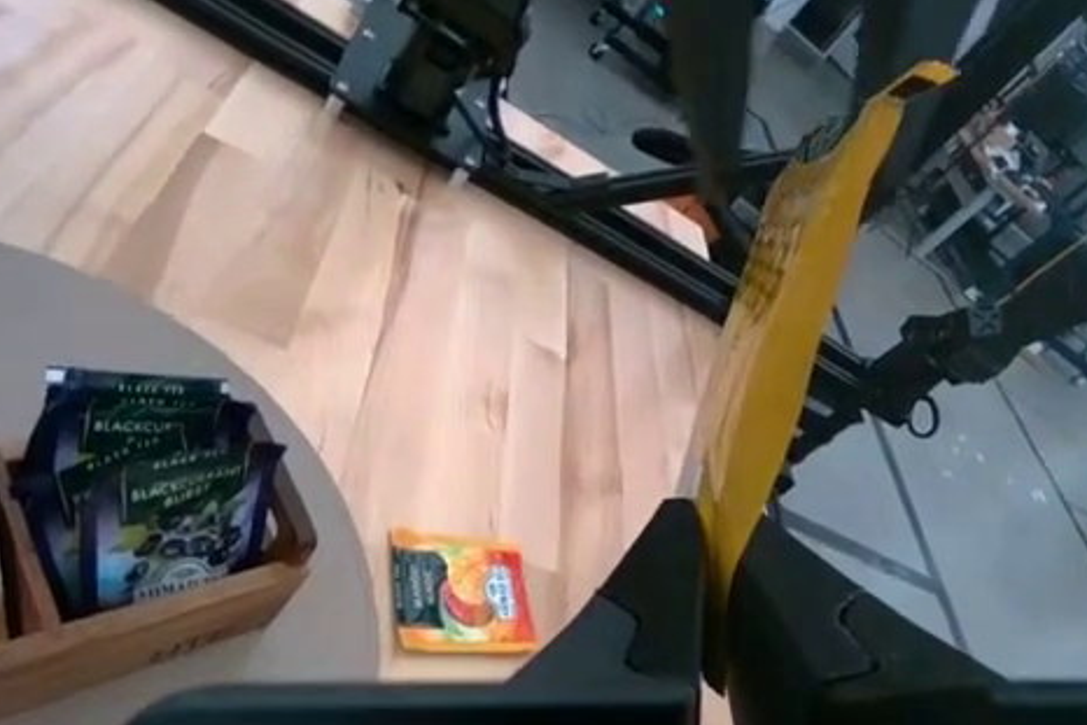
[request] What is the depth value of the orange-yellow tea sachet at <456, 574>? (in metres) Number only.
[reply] 0.393
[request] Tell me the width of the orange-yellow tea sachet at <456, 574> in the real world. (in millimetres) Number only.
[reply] 71
